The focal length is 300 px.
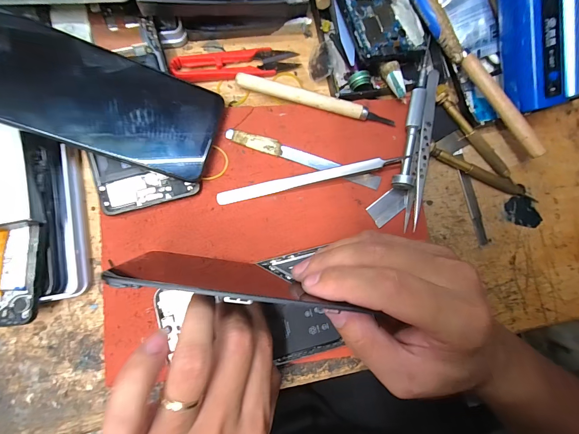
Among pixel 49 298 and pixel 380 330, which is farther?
pixel 49 298

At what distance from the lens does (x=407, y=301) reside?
14.3 centimetres

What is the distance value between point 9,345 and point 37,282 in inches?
2.25

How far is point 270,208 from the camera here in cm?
23.8

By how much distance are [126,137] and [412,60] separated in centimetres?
24.0

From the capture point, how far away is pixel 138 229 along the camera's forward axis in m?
0.228

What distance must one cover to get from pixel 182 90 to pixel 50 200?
0.406ft

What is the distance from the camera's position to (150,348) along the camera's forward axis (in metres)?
0.141

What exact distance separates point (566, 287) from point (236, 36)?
0.351 meters

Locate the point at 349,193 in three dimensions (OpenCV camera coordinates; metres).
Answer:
(0.049, -0.019, 0.245)

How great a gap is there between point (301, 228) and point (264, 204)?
3.5 cm

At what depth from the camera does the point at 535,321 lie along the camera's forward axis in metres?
0.253

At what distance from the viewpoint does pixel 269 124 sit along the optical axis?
244mm

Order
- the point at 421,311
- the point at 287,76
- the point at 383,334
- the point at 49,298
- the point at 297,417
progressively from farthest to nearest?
the point at 297,417, the point at 287,76, the point at 49,298, the point at 383,334, the point at 421,311

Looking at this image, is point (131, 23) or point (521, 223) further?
point (521, 223)

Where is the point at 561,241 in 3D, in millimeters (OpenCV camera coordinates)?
(236, 21, 260)

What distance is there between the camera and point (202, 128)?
22.5 cm

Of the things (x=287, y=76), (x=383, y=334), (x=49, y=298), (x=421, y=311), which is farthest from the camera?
(x=287, y=76)

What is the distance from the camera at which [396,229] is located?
24.3cm

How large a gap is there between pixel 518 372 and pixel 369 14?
0.899 ft

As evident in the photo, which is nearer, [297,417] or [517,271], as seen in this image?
[517,271]

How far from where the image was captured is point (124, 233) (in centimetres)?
22.7

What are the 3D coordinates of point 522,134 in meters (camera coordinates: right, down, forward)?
(0.184, -0.065, 0.237)
